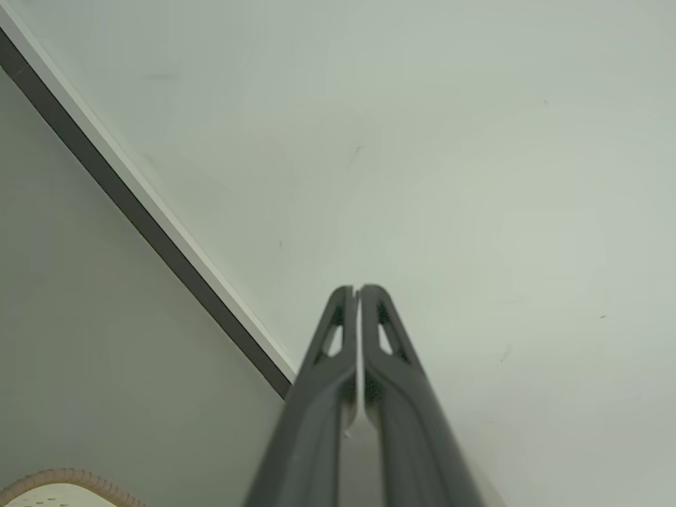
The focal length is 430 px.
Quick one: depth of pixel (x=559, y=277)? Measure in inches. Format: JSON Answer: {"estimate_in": 25}
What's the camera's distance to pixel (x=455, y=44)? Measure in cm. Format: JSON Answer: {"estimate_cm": 49}
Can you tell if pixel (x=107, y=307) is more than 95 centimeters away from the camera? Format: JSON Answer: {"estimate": false}
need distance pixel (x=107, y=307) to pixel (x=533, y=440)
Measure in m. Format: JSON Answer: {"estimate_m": 0.79}
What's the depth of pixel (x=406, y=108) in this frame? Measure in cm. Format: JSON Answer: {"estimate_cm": 54}
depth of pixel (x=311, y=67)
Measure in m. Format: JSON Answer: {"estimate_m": 0.53}
